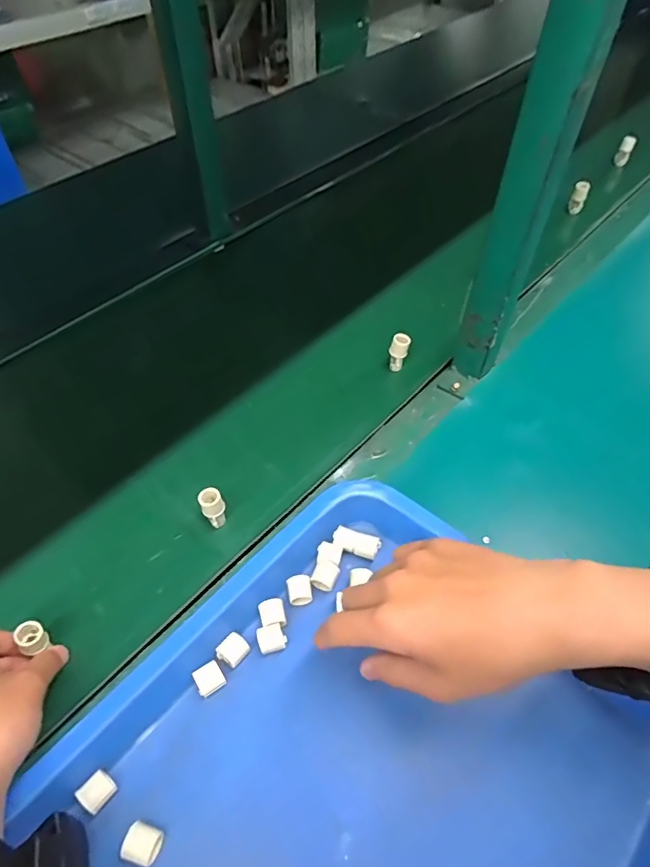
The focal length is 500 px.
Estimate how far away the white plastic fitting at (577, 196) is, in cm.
78.6
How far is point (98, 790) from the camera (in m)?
0.320
